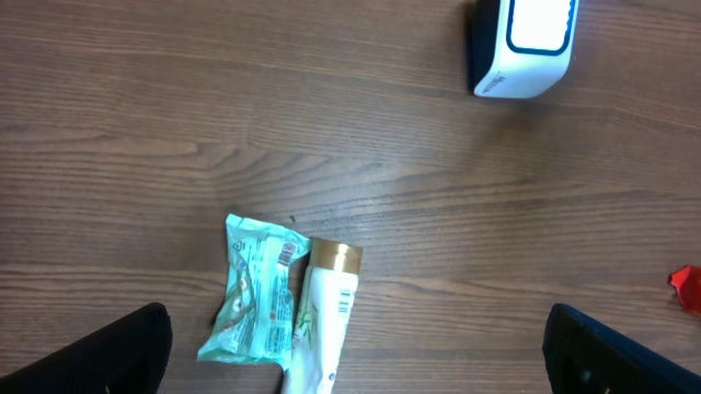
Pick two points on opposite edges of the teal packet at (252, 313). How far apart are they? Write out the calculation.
True span ≈ 12.3 cm
Edge pixels: (242, 363), (272, 225)
Apparent span = √((272 - 242)² + (363 - 225)²) = 141 px
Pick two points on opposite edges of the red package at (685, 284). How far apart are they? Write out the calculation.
True span ≈ 5.3 cm
Edge pixels: (685, 266), (685, 309)
Apparent span = 309 - 266 = 43 px
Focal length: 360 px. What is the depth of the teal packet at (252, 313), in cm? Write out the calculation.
Distance from the camera = focal length × true span / apparent span = 360 × 12.3 / 141 = 31.4 cm
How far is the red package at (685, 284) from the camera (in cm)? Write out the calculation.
Distance from the camera = focal length × true span / apparent span = 360 × 5.3 / 43 = 44.4 cm
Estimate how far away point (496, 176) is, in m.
0.406
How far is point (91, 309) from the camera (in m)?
0.311
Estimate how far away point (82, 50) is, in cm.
33.4
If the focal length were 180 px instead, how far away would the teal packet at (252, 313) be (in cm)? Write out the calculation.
Distance from the camera = focal length × true span / apparent span = 180 × 12.3 / 141 = 15.7 cm
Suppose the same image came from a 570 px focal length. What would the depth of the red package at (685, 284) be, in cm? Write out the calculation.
Distance from the camera = focal length × true span / apparent span = 570 × 5.3 / 43 = 70.3 cm
